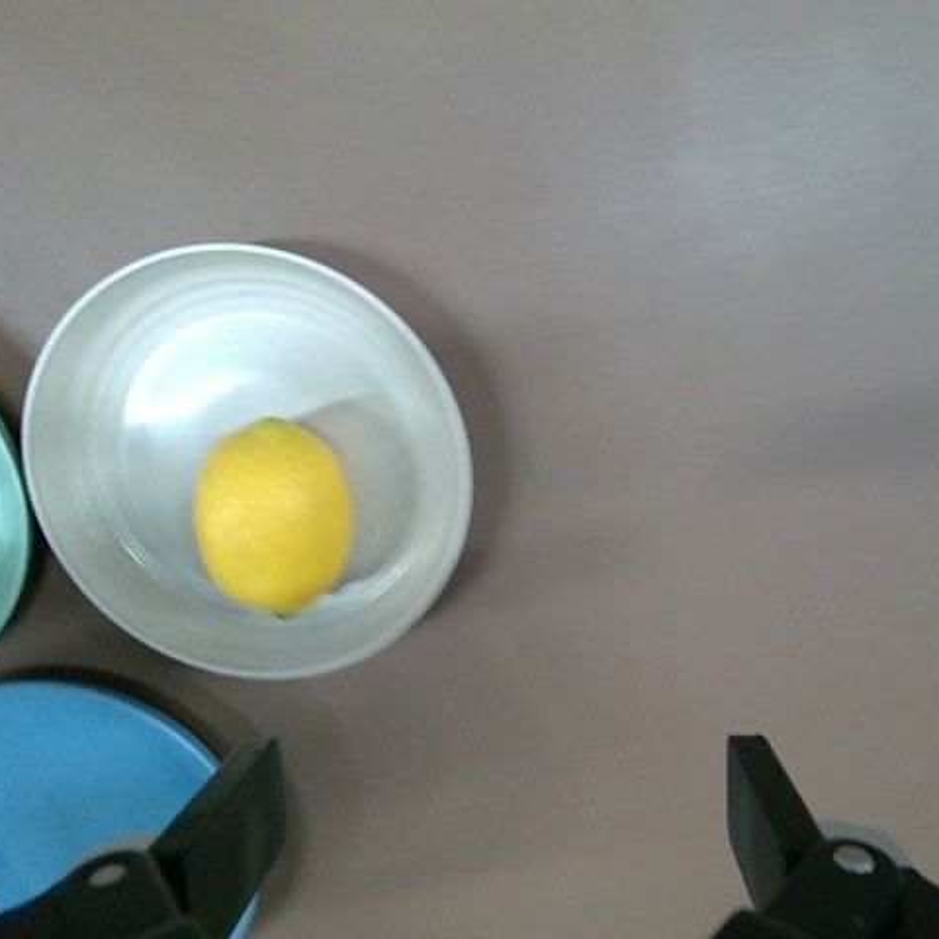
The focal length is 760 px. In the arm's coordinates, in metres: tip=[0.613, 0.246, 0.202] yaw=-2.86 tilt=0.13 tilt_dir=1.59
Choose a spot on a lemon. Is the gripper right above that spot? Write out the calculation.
Lemon: at (274, 513)
Spot straight below the gripper: (543, 499)
Error right in the image ≈ -0.100 m
Error up in the image ≈ 0.013 m
Image right, in the arm's axes = (cos(yaw), sin(yaw)) = (cos(-2.86), sin(-2.86)) = (-0.961, -0.278)
Image up, in the arm's axes = (-sin(yaw), cos(yaw)) = (0.278, -0.961)
Move = error right × image right + error up × image up = -0.100 × (-0.961, -0.278) + 0.013 × (0.278, -0.961) = (0.100, 0.015) m
Target = tip + move = (0.613, 0.246) + (0.100, 0.015) = (0.713, 0.261) m
Length of the move = √(0.100² + 0.015²) = 0.101 m
Lined up (within 0.02 m)? 0.101 ≥ 0.02, so no
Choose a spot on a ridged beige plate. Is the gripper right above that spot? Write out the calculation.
Ridged beige plate: at (161, 331)
Spot straight below the gripper: (543, 499)
Error right in the image ≈ -0.163 m
Error up in the image ≈ 0.080 m
Image right, in the arm's axes = (cos(yaw), sin(yaw)) = (cos(-2.86), sin(-2.86)) = (-0.961, -0.278)
Image up, in the arm's axes = (-sin(yaw), cos(yaw)) = (0.278, -0.961)
Move = error right × image right + error up × image up = -0.163 × (-0.961, -0.278) + 0.080 × (0.278, -0.961) = (0.179, -0.032) m
Target = tip + move = (0.613, 0.246) + (0.179, -0.032) = (0.792, 0.214) m
Length of the move = √(0.179² + (-0.032)²) = 0.182 m
Lined up (within 0.02 m)? 0.182 ≥ 0.02, so no
